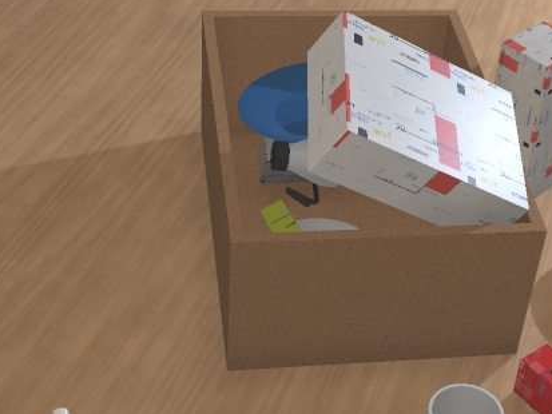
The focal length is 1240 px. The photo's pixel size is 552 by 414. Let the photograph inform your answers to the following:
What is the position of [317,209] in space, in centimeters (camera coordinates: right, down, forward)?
(4.8, 0.2, 143.3)

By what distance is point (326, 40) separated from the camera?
121.3 centimetres

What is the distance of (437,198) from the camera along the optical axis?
1.17 meters

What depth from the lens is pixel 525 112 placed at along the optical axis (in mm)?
1380

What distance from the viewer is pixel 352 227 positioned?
133.7cm

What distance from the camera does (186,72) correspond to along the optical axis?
1.64m

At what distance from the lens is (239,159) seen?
58.94 inches

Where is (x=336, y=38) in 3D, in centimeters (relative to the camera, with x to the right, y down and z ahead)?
(5.8, -16.2, 119.5)

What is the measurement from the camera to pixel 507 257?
117.9 cm

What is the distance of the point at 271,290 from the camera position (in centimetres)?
117.3

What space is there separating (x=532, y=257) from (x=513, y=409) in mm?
156

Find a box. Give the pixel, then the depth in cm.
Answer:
(412, 128), 115.5 cm

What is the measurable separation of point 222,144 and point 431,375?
12.31 inches
